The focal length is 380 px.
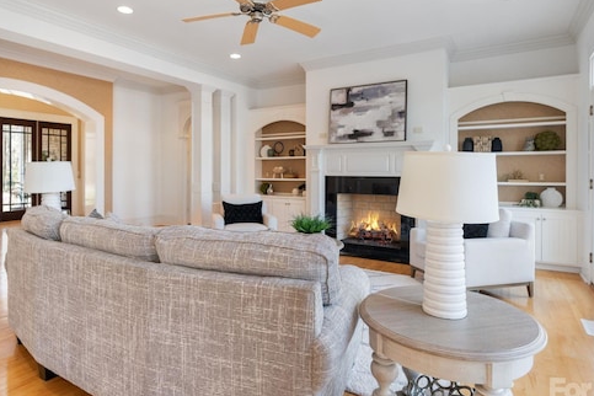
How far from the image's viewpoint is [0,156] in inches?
315

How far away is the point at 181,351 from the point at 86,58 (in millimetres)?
4411

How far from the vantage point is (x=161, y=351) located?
1518 millimetres

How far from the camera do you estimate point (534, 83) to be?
4771mm

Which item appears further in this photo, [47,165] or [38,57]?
[38,57]

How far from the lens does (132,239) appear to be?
1.73m

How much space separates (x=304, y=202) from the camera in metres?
6.33

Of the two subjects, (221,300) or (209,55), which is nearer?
(221,300)

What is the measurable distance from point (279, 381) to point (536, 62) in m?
5.47

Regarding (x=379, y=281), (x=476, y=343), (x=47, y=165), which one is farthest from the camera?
(x=379, y=281)

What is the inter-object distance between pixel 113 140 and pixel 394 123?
508 cm

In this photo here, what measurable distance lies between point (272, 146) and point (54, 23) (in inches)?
157

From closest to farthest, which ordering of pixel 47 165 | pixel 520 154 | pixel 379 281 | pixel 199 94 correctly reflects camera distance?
1. pixel 47 165
2. pixel 379 281
3. pixel 520 154
4. pixel 199 94

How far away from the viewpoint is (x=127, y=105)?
722 centimetres

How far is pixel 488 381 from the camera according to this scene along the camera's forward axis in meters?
1.22

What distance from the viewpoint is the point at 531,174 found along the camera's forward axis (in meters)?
5.15

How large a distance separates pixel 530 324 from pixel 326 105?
4.79 metres

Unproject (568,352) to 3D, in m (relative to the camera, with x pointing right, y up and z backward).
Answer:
(1.81, -1.03, -2.62)

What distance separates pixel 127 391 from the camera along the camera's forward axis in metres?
1.62

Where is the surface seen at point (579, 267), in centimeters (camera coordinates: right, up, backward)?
(326, -80, -451)

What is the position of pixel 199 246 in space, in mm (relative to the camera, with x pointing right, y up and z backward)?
(-403, -199, -1544)

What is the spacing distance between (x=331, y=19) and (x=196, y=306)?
3.78 m

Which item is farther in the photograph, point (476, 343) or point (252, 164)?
point (252, 164)
